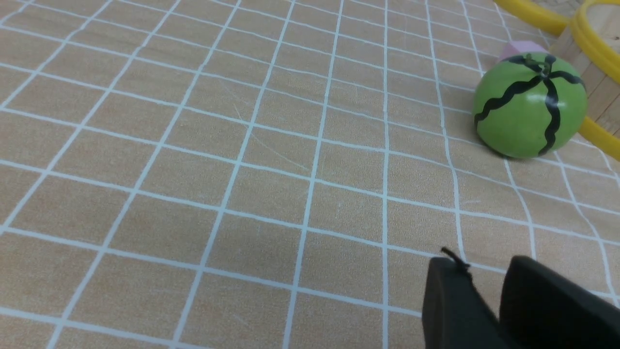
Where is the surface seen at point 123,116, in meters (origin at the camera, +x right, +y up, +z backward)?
(-0.118, 0.040, -0.274)

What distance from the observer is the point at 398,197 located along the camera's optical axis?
281 millimetres

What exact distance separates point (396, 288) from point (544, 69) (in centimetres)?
18.1

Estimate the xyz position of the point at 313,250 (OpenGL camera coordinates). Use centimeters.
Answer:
(0.0, -3.9, -23.9)

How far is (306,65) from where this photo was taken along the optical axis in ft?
1.197

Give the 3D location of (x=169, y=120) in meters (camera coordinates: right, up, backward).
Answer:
(-0.092, 0.038, -0.282)

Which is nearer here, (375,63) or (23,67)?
(23,67)

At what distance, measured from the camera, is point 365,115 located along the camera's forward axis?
0.334 meters

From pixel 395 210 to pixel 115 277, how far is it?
0.161 metres

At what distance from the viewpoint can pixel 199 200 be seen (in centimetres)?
24.4

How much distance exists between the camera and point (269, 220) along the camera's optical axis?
24.6 cm

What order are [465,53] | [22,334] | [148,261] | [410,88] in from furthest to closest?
1. [465,53]
2. [410,88]
3. [148,261]
4. [22,334]

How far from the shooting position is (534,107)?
0.290 m

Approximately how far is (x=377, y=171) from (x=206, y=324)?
150mm

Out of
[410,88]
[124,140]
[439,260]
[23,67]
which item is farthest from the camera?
[410,88]

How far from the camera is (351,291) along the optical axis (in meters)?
0.227

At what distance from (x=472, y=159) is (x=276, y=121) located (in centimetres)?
14.8

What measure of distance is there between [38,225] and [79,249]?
0.025 metres

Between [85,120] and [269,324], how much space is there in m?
0.167

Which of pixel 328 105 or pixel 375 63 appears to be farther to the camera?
pixel 375 63

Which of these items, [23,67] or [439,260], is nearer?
[439,260]

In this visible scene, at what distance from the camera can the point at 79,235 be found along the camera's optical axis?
0.214 meters

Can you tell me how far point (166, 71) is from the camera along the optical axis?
0.315m
